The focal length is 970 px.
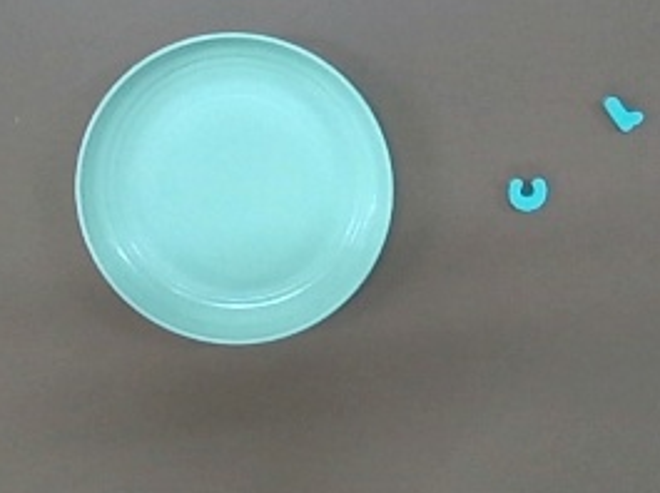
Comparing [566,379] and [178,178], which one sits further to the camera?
[566,379]

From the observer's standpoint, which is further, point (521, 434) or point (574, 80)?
point (521, 434)

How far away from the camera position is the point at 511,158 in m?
0.626

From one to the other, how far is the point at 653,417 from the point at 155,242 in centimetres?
35.7

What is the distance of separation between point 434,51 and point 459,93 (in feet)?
0.104

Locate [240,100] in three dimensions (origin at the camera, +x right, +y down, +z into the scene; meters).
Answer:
(-0.057, -0.092, 0.605)

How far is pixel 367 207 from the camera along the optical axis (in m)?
0.615

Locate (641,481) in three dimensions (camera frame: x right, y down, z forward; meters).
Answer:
(0.214, 0.161, 0.685)

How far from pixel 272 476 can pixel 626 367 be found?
0.824ft

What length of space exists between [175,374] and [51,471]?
0.112 m

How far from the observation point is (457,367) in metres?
0.660

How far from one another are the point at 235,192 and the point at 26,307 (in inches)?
6.34

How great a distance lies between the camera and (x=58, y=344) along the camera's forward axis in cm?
64.8

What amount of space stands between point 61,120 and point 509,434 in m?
0.366

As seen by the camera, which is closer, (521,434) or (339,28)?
(339,28)

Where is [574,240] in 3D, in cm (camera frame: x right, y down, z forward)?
(16.0, -0.5, 64.1)

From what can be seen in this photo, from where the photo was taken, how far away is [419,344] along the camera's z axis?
0.656 meters

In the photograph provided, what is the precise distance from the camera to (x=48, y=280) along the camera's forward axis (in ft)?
2.087

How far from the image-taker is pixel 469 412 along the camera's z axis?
0.669m

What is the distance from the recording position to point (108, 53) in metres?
0.601

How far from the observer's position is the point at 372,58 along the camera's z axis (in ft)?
1.992
